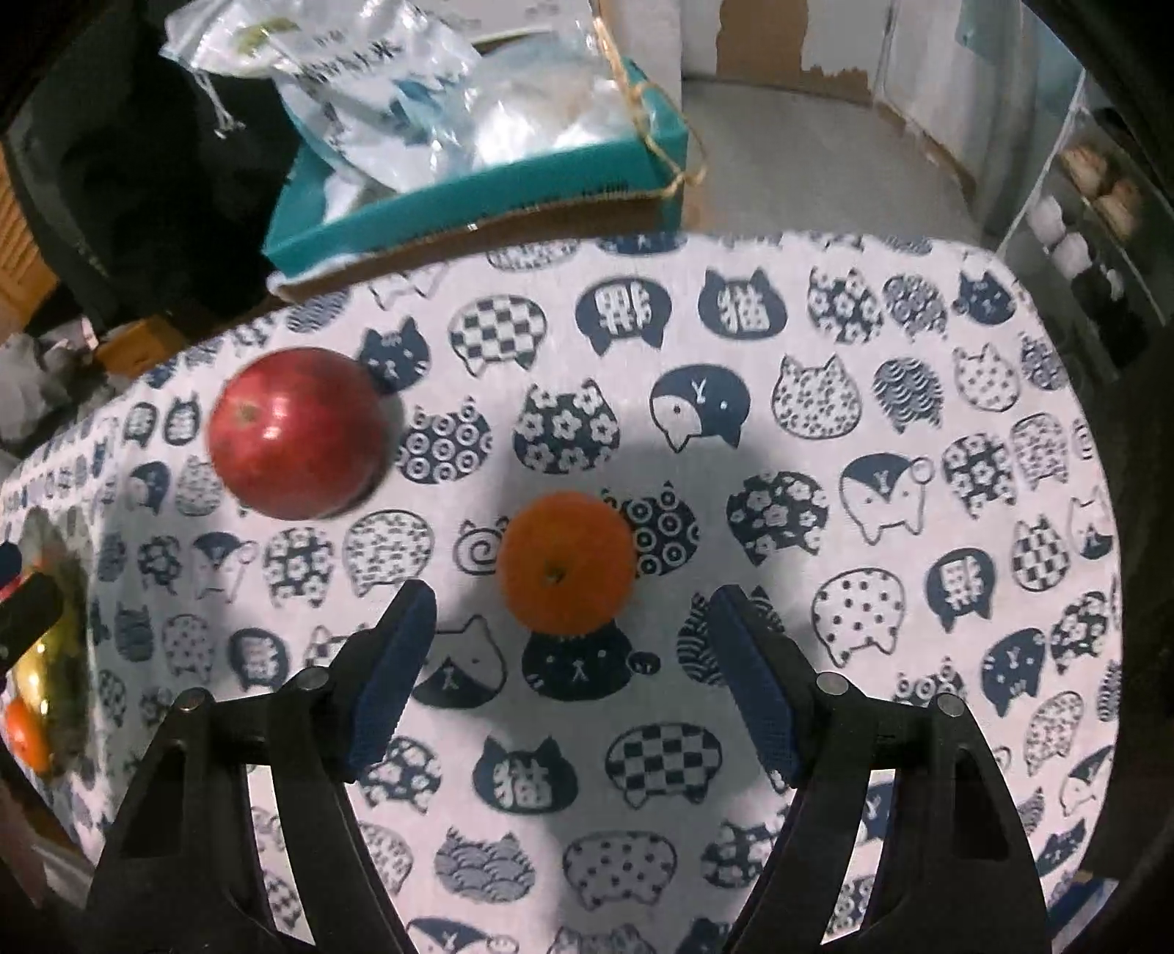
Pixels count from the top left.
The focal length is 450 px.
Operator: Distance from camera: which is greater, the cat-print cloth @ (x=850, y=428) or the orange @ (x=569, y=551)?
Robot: the cat-print cloth
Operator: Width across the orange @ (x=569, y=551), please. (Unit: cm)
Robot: 4.2 centimetres
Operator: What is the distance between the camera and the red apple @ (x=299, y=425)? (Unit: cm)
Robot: 13.2 centimetres
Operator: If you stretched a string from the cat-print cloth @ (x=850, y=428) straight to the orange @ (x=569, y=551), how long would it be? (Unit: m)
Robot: 0.126 metres
